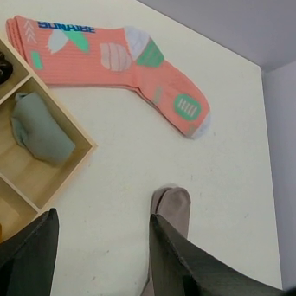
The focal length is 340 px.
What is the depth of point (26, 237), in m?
0.110
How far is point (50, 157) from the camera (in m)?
0.396
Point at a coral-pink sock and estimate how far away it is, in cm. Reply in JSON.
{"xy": [101, 56], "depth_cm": 48.5}
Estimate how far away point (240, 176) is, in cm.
69.6
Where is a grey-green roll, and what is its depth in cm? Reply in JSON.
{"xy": [40, 130], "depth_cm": 38.1}
